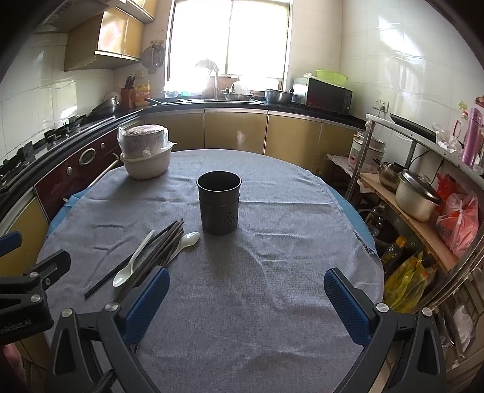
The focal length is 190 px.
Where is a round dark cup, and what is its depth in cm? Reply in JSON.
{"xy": [219, 202], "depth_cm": 31.2}
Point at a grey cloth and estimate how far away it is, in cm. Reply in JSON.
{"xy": [272, 256], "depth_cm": 32.7}
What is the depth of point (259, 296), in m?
0.262
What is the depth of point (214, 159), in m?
0.663
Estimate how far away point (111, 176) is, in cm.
53.3
